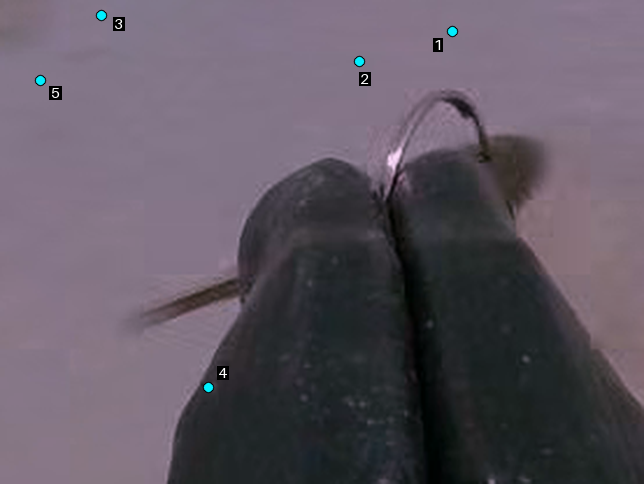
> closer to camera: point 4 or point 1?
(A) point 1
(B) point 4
B
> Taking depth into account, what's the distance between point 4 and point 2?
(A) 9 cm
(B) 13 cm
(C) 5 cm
B
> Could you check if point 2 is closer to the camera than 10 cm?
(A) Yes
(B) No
B
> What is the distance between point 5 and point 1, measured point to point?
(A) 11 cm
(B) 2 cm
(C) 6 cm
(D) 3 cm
A
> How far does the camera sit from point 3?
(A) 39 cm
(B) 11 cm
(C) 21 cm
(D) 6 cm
C
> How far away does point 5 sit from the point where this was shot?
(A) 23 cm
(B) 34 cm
A
